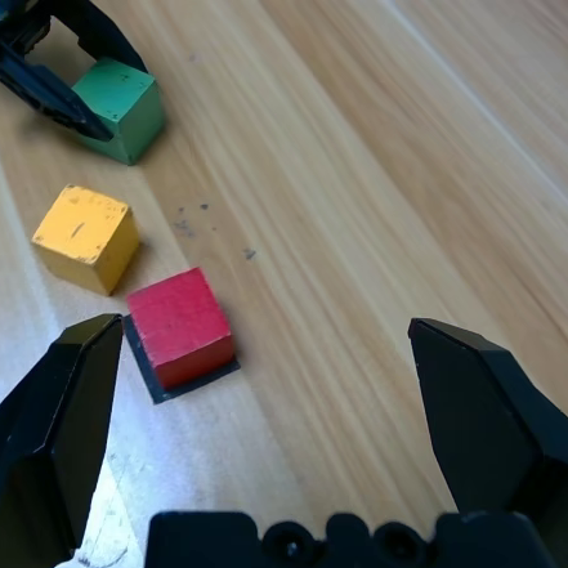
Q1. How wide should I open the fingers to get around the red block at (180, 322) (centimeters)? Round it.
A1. 4

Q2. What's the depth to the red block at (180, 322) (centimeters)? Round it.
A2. 24

